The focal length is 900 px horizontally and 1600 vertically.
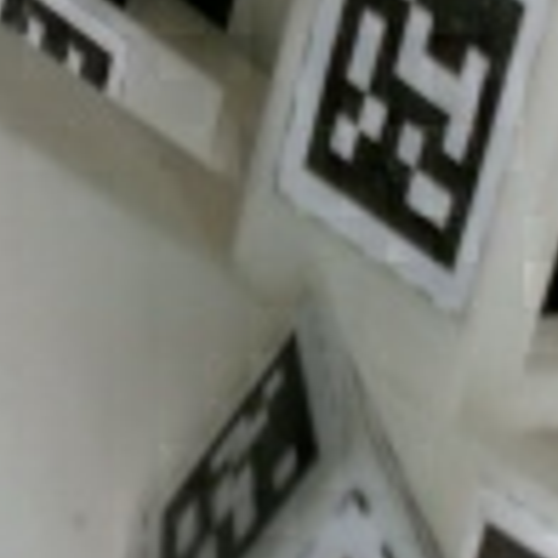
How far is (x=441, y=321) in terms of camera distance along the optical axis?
0.361 feet

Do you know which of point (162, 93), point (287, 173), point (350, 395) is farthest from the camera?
point (162, 93)

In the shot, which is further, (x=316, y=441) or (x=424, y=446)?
(x=424, y=446)

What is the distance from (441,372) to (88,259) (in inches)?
1.71

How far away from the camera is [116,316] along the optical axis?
105 mm

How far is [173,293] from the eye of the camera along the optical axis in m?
0.105

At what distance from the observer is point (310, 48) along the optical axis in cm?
10.3

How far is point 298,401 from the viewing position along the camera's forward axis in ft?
0.302

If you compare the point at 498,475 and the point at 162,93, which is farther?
the point at 162,93

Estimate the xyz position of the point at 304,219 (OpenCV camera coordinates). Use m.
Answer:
(0.003, -0.004, 0.106)

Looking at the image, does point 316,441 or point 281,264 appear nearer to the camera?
point 316,441

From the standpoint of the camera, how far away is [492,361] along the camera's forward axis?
0.113m

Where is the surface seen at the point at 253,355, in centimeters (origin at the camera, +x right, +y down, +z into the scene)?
(-0.3, 0.5, 10.6)

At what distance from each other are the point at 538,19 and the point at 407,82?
1.6 centimetres

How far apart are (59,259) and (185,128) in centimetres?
7.2

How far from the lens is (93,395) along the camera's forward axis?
0.349ft

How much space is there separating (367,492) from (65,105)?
0.051 meters

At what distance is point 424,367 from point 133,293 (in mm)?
36

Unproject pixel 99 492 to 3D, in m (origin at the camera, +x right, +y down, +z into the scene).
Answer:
(-0.021, 0.014, 0.108)

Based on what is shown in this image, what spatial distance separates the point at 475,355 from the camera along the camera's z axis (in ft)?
0.367

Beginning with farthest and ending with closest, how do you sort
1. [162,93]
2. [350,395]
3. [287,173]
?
[162,93], [287,173], [350,395]

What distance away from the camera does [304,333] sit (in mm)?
100
